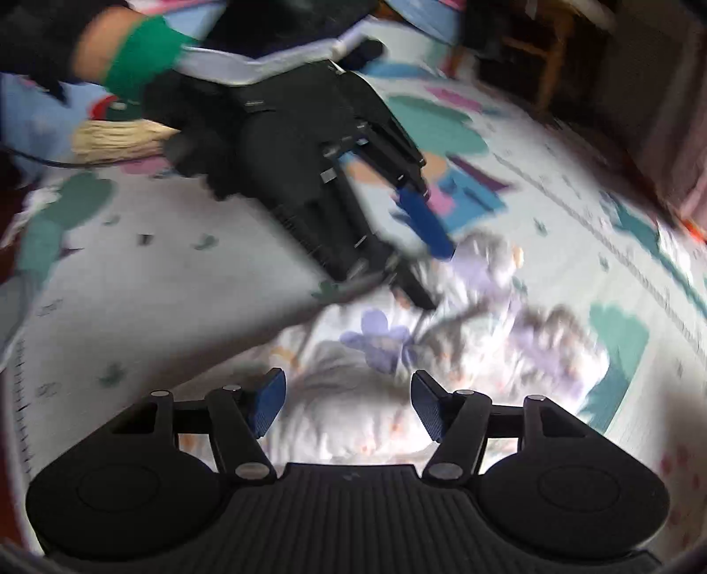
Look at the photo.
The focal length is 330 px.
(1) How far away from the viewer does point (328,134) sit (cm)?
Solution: 14.8 cm
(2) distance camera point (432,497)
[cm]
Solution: 4.9 cm
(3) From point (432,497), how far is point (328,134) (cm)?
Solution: 15.5 cm
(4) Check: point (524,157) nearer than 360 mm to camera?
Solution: No
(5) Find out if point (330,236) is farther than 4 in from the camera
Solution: Yes
